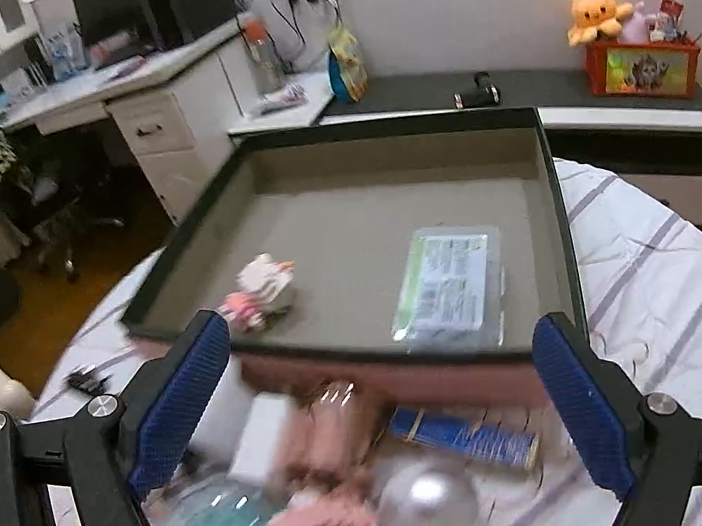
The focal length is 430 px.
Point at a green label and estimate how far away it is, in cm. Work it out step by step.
Pixel: (449, 286)
Opposite edges: (403, 287), (484, 287)
Span in the image = 484 - 403 = 81 px
True span ≈ 4.8 cm
Depth = focal length · true span / span in the image = 430 · 4.8 / 81 = 25.5 cm
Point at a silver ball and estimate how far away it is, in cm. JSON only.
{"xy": [428, 500], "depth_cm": 14.8}
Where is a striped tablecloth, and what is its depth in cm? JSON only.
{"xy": [666, 304], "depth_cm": 22.7}
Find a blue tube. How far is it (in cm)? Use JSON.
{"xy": [463, 436], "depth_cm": 19.2}
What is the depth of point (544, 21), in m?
1.19
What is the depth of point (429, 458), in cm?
19.7
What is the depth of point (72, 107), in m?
1.20
